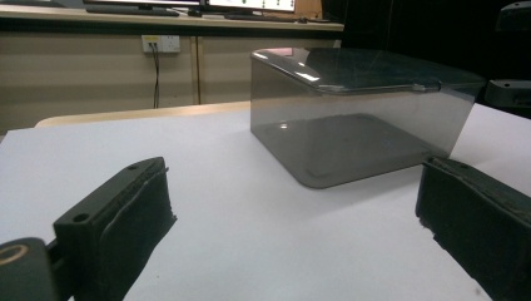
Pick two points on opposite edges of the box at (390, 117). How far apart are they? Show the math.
Real span ≈ 25.5 cm
Edges: (251, 117), (466, 117)
Span in the image = 466 - 251 = 215 px
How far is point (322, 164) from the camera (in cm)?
25.1
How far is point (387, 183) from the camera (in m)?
0.283
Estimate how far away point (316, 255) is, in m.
0.197
